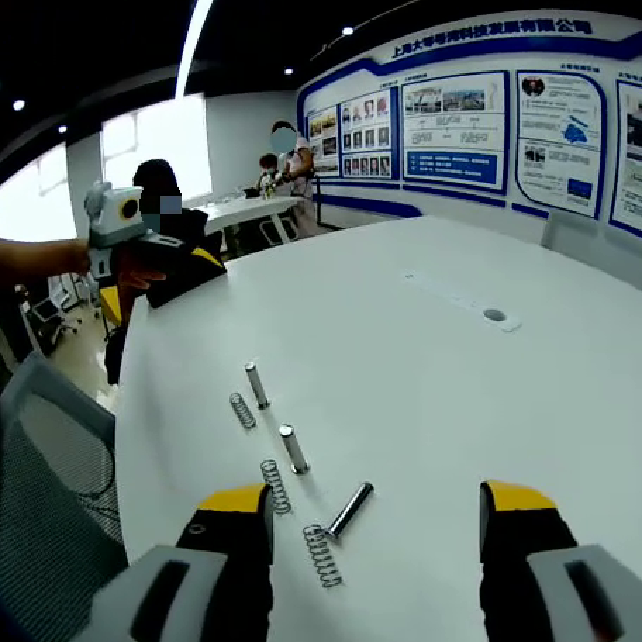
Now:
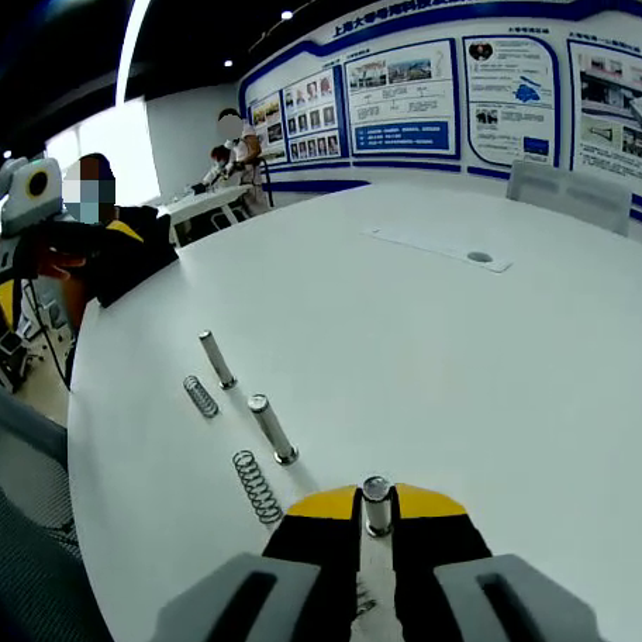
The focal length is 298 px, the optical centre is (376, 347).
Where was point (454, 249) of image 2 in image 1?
[475, 304]
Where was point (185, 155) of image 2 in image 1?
[240, 155]
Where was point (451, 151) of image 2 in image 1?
[497, 186]
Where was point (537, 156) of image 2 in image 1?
[580, 199]
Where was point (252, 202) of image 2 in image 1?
[301, 214]
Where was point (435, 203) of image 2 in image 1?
[471, 247]
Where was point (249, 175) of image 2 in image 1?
[301, 187]
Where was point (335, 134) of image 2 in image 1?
[388, 155]
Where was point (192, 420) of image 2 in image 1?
[234, 429]
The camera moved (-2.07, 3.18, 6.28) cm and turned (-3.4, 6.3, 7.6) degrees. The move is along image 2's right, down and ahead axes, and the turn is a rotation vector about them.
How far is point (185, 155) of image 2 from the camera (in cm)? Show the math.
Same point in image 1: (240, 155)
Lens distortion: too large to triangulate
Depth by eye: about 297.1 cm
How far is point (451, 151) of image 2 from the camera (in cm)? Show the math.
Same point in image 1: (497, 186)
Lens distortion: too large to triangulate
Depth by eye: about 187.0 cm
